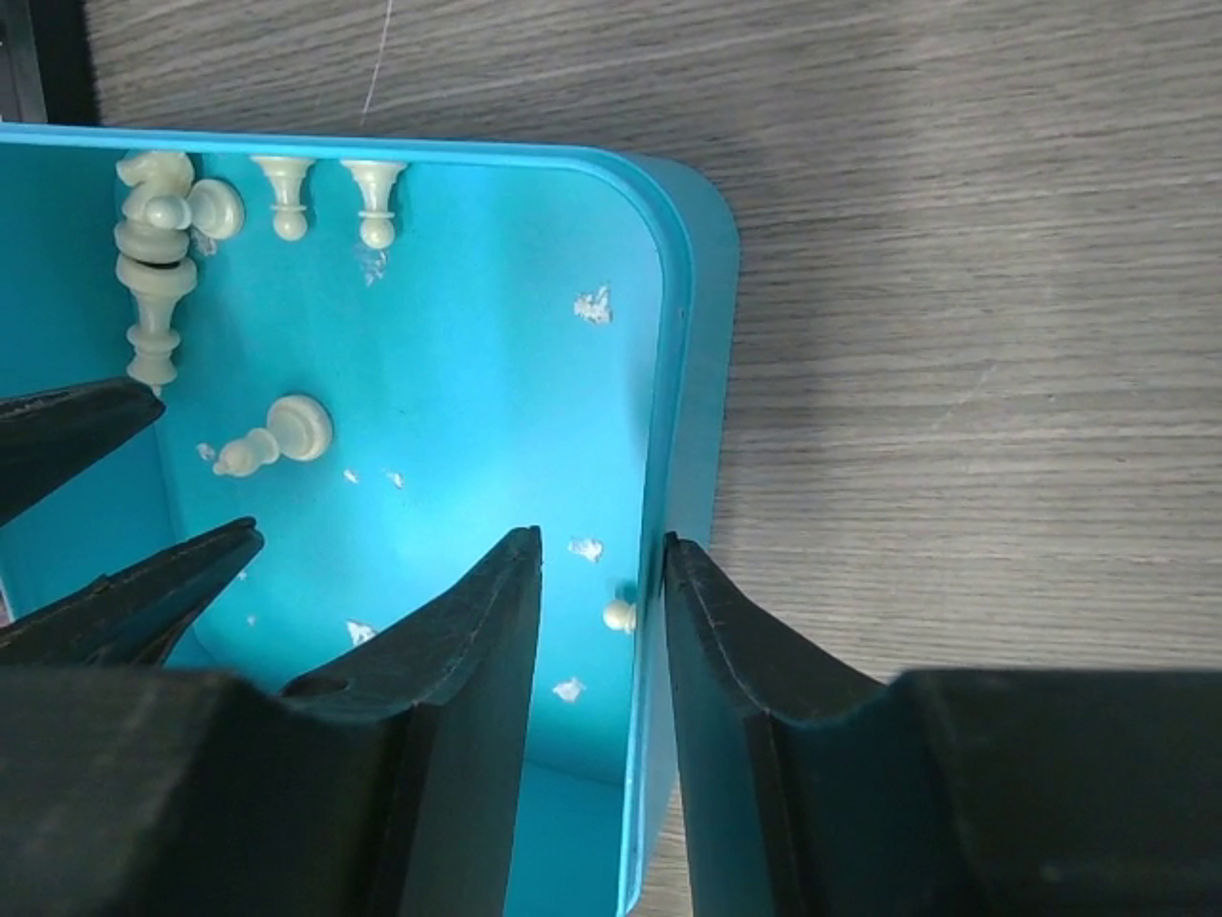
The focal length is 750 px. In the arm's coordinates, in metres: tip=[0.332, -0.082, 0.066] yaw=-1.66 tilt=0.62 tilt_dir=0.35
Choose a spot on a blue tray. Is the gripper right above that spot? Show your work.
Blue tray: at (489, 411)
Going straight down, the gripper lands at: (661, 467)
Gap right in the image ~ -0.048 m
Gap up in the image ~ 0.012 m
Image right, in the arm's axes = (cos(yaw), sin(yaw)) = (cos(-1.66), sin(-1.66)) = (-0.089, -0.996)
Image up, in the arm's axes = (-sin(yaw), cos(yaw)) = (0.996, -0.089)
Move = gap right * image right + gap up * image up = -0.048 * (-0.089, -0.996) + 0.012 * (0.996, -0.089) = (0.016, 0.047) m
Target = tip + move = (0.332, -0.082) + (0.016, 0.047) = (0.348, -0.035) m
Distance to move = sqrt(0.016**2 + 0.047**2) = 0.050 m
Lined up (within 0.02 m)? 0.050 >= 0.02, so no
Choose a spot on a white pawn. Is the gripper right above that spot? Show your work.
White pawn: at (294, 434)
Going straight down, the gripper lands at: (661, 467)
Gap right in the image ~ -0.109 m
Gap up in the image ~ 0.001 m
Image right, in the arm's axes = (cos(yaw), sin(yaw)) = (cos(-1.66), sin(-1.66)) = (-0.089, -0.996)
Image up, in the arm's axes = (-sin(yaw), cos(yaw)) = (0.996, -0.089)
Move = gap right * image right + gap up * image up = -0.109 * (-0.089, -0.996) + 0.001 * (0.996, -0.089) = (0.011, 0.108) m
Target = tip + move = (0.332, -0.082) + (0.011, 0.108) = (0.343, 0.026) m
Distance to move = sqrt(0.011**2 + 0.108**2) = 0.109 m
Lined up (within 0.02 m)? 0.109 >= 0.02, so no
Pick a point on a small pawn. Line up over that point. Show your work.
Small pawn: at (287, 170)
Going straight down, the gripper lands at: (661, 467)
Gap right in the image ~ -0.098 m
Gap up in the image ~ 0.074 m
Image right, in the arm's axes = (cos(yaw), sin(yaw)) = (cos(-1.66), sin(-1.66)) = (-0.089, -0.996)
Image up, in the arm's axes = (-sin(yaw), cos(yaw)) = (0.996, -0.089)
Move = gap right * image right + gap up * image up = -0.098 * (-0.089, -0.996) + 0.074 * (0.996, -0.089) = (0.082, 0.091) m
Target = tip + move = (0.332, -0.082) + (0.082, 0.091) = (0.414, 0.009) m
Distance to move = sqrt(0.082**2 + 0.091**2) = 0.122 m
Lined up already (within 0.02 m)? 0.122 >= 0.02, so no
